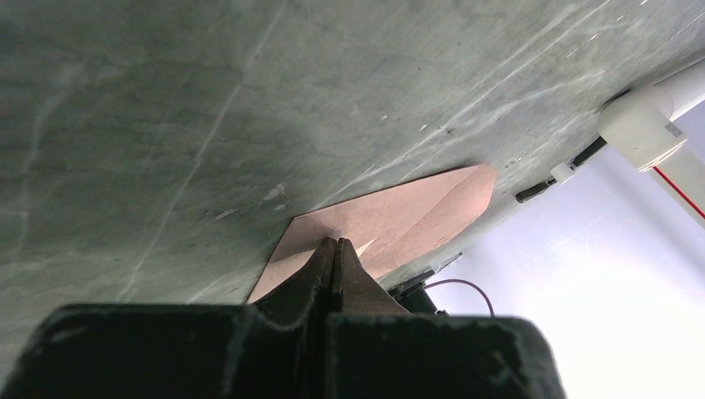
Operator: How much further from the camera does the spot at pixel column 678, row 357 appear to be than the spot at pixel column 144, row 369? Round it.
Robot: Seen from the camera, the spot at pixel column 678, row 357 lies further off than the spot at pixel column 144, row 369 by about 67 centimeters.
Operator: Estimate, in the real 3D scene, the distance from the spot at pixel column 81, row 302 to the spot at pixel column 668, row 125. Round it.
Robot: A string stretched from the spot at pixel column 81, row 302 to the spot at pixel column 668, row 125 would measure 31 centimeters.
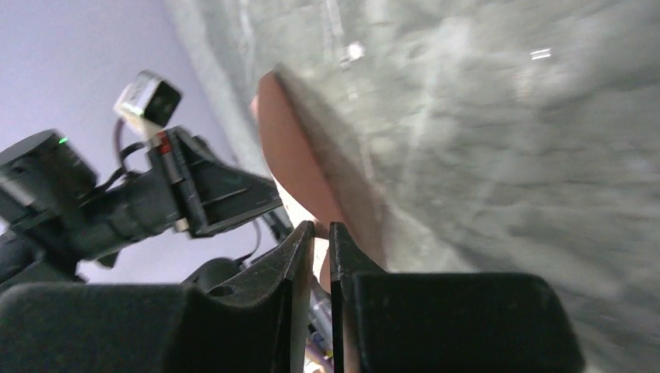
Operator: How much further from the camera does the spot at pixel column 366, row 40 appear to be than the spot at pixel column 462, row 48? Round it.
Robot: Seen from the camera, the spot at pixel column 366, row 40 lies further off than the spot at pixel column 462, row 48 by about 3 centimeters.
Operator: Estimate, in the real 3D scene, the distance from the spot at pixel column 462, row 48 to the spot at pixel column 408, row 155. Round it.
Robot: A string stretched from the spot at pixel column 462, row 48 to the spot at pixel column 408, row 155 would measure 5 centimeters.
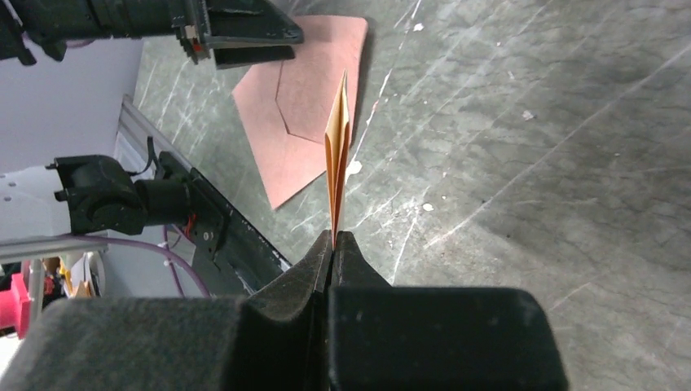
Operator: How much further from the camera does the spot at pixel column 180, row 78 appear to be than the spot at pixel column 534, row 42? Round it.
Robot: Seen from the camera, the spot at pixel column 180, row 78 lies further off than the spot at pixel column 534, row 42 by about 29 centimeters.
Operator: Estimate, in the real 3D scene, the distance from the spot at pixel column 504, row 64 to the spot at pixel column 44, row 293. Round it.
Robot: A string stretched from the spot at pixel column 504, row 64 to the spot at pixel column 44, row 293 would measure 147 centimeters.
